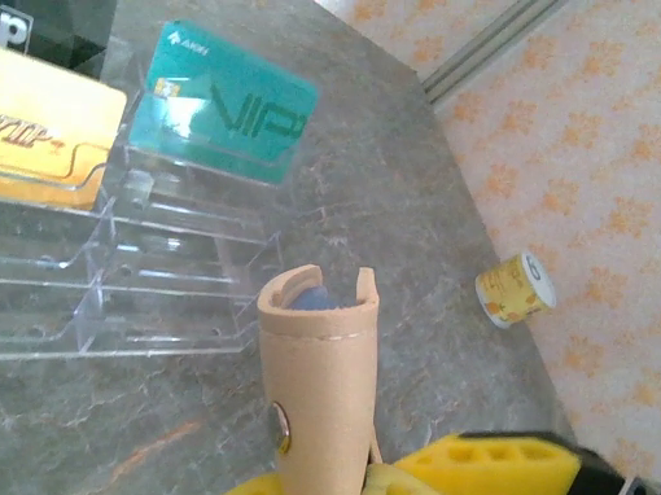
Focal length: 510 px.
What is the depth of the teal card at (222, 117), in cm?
24.0
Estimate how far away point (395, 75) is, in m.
0.734
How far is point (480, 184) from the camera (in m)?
0.791
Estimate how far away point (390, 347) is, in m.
0.428
